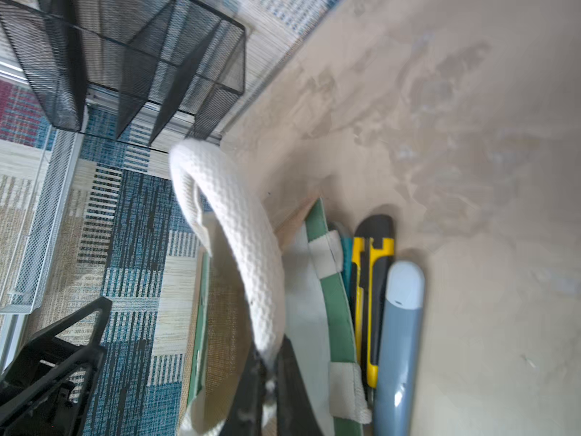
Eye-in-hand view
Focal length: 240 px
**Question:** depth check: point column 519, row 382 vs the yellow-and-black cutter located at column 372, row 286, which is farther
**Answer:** the yellow-and-black cutter located at column 372, row 286

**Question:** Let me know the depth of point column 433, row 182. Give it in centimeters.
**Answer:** about 22.0cm

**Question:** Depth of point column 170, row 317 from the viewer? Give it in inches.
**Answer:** about 26.8in

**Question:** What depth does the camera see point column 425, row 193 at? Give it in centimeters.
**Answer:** about 22.5cm

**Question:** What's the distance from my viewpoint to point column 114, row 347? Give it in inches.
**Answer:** about 23.4in

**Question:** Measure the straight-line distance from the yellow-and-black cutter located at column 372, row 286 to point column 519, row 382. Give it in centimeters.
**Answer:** about 10.2cm

